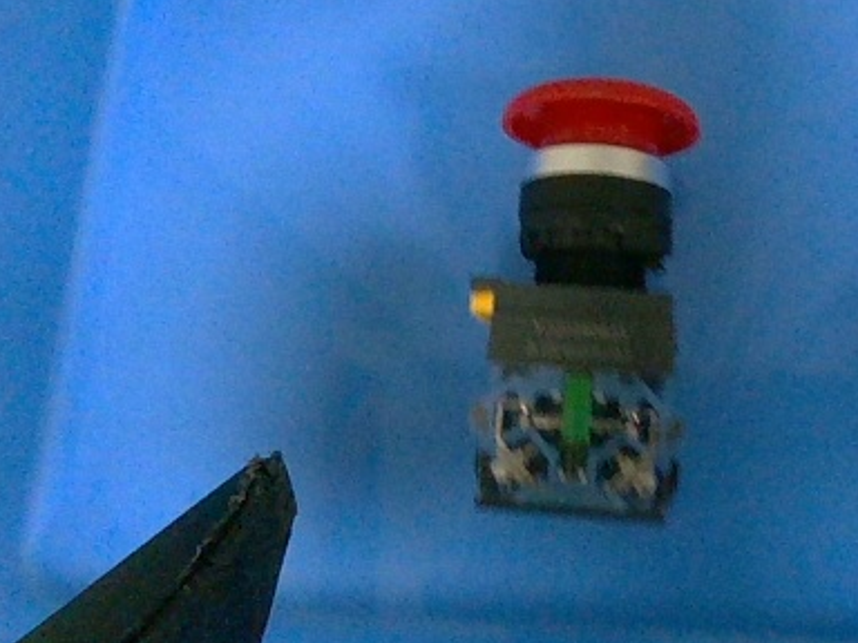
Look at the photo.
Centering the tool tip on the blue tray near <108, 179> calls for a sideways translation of four inches left.
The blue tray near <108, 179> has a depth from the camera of eight inches.
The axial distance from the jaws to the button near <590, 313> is two inches.
